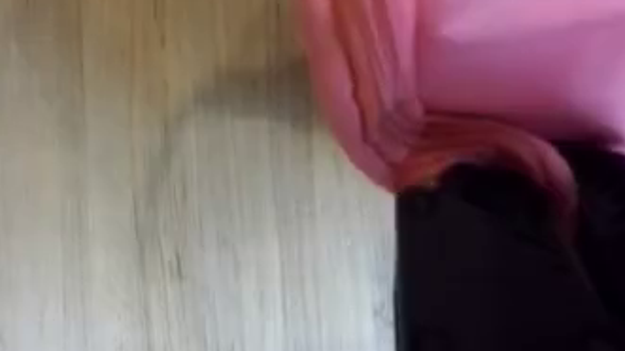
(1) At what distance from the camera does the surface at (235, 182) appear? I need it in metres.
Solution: 0.270 m.
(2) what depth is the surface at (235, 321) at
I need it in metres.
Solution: Maybe 0.272 m.
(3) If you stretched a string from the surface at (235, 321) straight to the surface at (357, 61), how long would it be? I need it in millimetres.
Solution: 143 mm or so.
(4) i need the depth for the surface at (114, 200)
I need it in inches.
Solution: The camera is 11.1 in from the surface at (114, 200).
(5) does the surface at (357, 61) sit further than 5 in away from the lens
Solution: Yes.
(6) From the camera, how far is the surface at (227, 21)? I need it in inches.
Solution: Roughly 10.6 in from the viewpoint.
